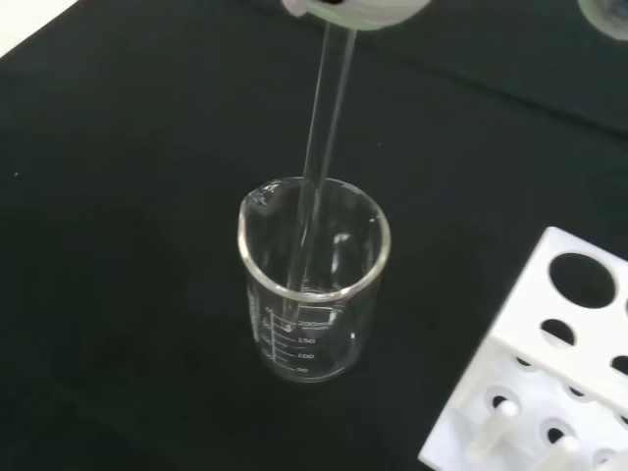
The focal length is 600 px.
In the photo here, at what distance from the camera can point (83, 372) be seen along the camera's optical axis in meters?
0.324

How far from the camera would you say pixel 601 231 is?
39.7cm

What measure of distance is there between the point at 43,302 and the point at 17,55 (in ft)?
0.777

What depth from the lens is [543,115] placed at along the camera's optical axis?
46.2 cm

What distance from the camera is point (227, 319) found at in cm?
34.6

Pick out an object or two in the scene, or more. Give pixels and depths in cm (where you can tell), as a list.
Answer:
- white test tube rack (534, 392): 32.7 cm
- clear glass beaker (311, 285)
- glass rod (320, 166)

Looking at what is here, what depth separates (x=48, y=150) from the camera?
419 mm

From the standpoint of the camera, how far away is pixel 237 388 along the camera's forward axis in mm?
322

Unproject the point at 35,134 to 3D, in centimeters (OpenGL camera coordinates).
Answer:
(-19.8, 7.2, -42.7)

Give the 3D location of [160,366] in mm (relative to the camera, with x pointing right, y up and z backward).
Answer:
(-85, -71, -327)

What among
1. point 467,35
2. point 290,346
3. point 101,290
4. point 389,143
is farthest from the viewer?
point 467,35

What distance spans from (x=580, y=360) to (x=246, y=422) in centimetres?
16.4

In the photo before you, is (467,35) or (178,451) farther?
(467,35)

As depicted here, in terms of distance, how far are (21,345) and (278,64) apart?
284 mm

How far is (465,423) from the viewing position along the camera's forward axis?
0.314 m

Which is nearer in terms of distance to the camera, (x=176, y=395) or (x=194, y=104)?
(x=176, y=395)

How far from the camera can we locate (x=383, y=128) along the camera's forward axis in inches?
17.61

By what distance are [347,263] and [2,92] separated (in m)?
0.314
